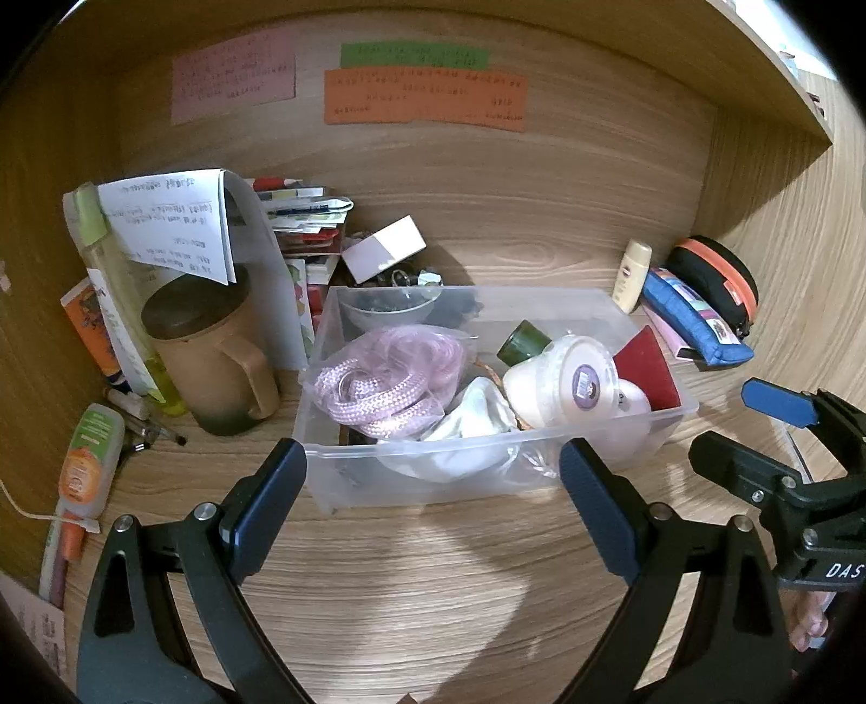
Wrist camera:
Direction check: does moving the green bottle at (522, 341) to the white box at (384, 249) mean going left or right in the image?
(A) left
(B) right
(A)
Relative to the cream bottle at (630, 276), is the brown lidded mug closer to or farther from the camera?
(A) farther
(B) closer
(B)
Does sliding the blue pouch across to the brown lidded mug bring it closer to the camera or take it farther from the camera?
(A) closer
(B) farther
(A)
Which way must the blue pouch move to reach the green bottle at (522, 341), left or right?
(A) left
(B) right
(A)
